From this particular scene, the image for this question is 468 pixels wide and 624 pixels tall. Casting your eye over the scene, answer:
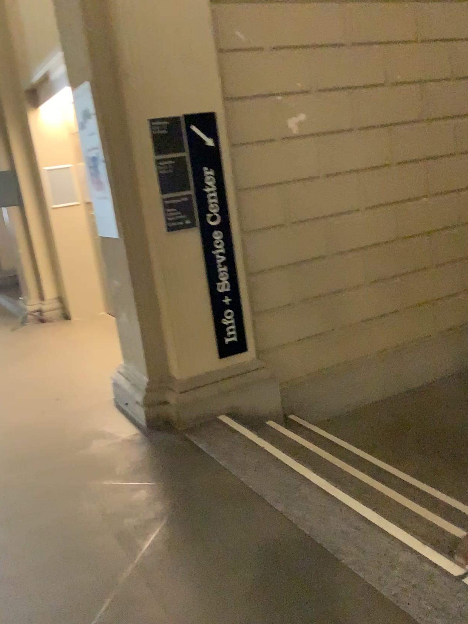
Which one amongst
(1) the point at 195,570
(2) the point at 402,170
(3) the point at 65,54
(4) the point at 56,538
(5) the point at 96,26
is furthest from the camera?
(2) the point at 402,170

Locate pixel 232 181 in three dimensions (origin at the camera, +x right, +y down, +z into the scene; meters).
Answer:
(-0.01, -0.84, 3.86)

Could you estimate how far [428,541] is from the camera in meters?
2.32

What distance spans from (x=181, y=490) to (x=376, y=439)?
1.57 metres

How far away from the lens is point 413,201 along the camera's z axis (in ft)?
15.3

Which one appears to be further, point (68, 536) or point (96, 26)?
point (96, 26)

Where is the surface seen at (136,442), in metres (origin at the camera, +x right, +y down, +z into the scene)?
(-0.57, 0.76, 3.52)

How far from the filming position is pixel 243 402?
380 cm

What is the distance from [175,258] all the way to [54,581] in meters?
1.87

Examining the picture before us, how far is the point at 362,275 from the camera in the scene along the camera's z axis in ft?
14.8

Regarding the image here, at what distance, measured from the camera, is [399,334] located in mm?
4781

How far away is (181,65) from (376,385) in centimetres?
274

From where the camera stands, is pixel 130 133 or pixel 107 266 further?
pixel 107 266

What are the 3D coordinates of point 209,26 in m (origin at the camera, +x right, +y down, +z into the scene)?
(-0.15, -1.73, 3.59)

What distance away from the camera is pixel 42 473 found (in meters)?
3.29

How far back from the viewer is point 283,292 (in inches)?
164

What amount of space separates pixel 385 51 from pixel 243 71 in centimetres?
120

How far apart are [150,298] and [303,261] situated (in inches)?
47.0

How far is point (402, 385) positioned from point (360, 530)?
8.17 ft

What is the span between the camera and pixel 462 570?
2122 millimetres

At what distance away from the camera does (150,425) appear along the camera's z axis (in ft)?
12.2

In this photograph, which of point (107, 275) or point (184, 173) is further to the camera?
point (107, 275)

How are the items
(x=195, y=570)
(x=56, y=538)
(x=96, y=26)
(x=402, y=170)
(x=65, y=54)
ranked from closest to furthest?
(x=195, y=570), (x=56, y=538), (x=96, y=26), (x=65, y=54), (x=402, y=170)
